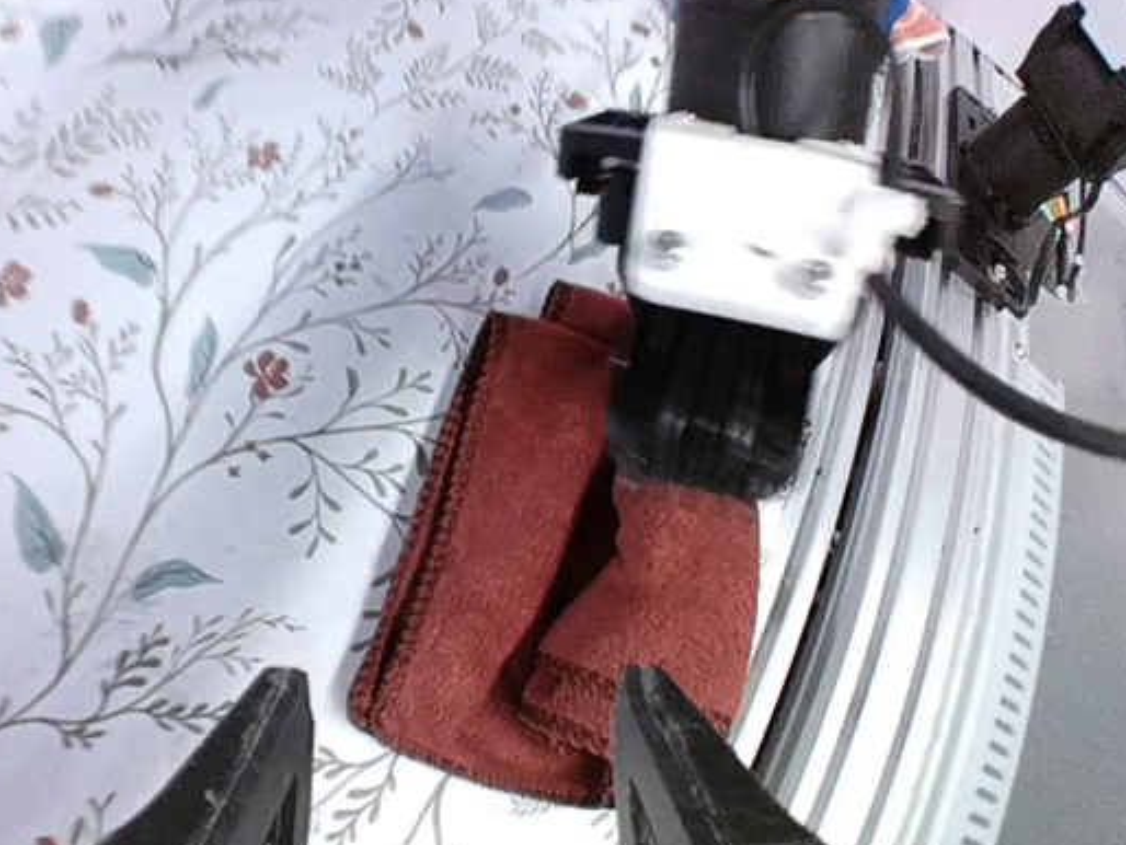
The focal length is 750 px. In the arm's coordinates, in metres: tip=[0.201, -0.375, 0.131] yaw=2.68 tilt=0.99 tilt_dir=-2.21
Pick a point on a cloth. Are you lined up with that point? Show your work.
Cloth: pixel (520, 596)
Going straight down, the gripper lands at: (364, 705)
Error right in the picture ≈ 0.043 m
Error up in the picture ≈ 0.031 m
Picture right, in the arm's axes = (cos(yaw), sin(yaw)) = (cos(2.68), sin(2.68)) = (-0.895, 0.445)
Picture up, in the arm's axes = (-sin(yaw), cos(yaw)) = (-0.445, -0.895)
Move = error right × picture right + error up × picture up = 0.043 × (-0.895, 0.445) + 0.031 × (-0.445, -0.895) = (-0.052, -0.009) m
Target = tip + move = (0.201, -0.375) + (-0.052, -0.009) = (0.149, -0.384) m
Distance to move = √((-0.052)² + (-0.009)²) = 0.053 m
Lined up (within 0.02 m)? 0.053 ≥ 0.02, so no
